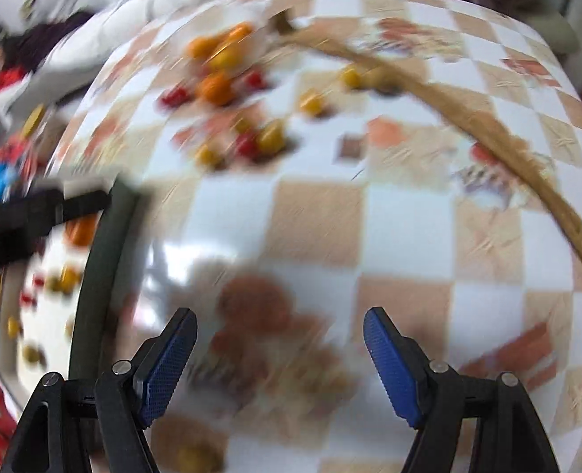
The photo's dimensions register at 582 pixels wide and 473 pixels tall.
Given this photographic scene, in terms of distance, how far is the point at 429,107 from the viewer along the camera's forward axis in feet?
0.644

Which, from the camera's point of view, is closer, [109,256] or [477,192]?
[477,192]

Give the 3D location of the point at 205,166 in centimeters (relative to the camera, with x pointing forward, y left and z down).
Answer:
(20.7, 6.9, -5.7)

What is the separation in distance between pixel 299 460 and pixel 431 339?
0.391 ft

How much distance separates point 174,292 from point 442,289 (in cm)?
19.0

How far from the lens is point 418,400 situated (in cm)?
6.1

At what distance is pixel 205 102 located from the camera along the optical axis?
225 millimetres

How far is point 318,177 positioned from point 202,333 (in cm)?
13.9

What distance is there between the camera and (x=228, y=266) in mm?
187

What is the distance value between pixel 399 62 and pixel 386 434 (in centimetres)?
32.0

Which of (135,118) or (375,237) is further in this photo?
(135,118)

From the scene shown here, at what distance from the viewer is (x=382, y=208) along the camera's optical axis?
181 mm

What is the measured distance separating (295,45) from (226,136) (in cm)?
14.4

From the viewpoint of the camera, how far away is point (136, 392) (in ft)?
0.204

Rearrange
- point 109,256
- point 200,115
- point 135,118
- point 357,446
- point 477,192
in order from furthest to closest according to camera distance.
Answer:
1. point 135,118
2. point 200,115
3. point 109,256
4. point 477,192
5. point 357,446

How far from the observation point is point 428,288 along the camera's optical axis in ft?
0.523

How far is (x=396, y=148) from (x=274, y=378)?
188mm

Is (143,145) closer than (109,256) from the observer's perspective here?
No

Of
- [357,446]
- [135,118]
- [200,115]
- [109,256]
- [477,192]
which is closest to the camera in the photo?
[357,446]

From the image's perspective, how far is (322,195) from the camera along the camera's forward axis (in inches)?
7.54

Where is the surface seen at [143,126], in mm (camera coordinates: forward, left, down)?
(254, 162, -123)

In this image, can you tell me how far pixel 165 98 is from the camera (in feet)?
0.788

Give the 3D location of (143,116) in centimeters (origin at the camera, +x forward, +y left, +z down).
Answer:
(26.0, 16.8, -14.0)
